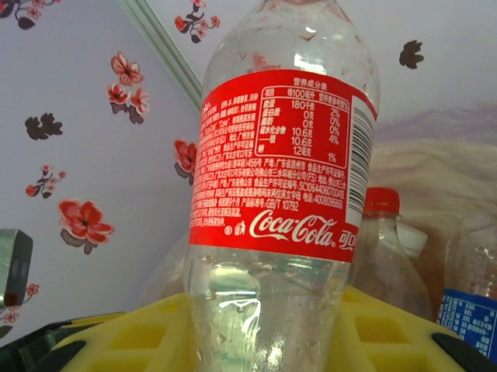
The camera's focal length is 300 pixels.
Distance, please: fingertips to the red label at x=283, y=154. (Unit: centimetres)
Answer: The gap is 4.9cm.
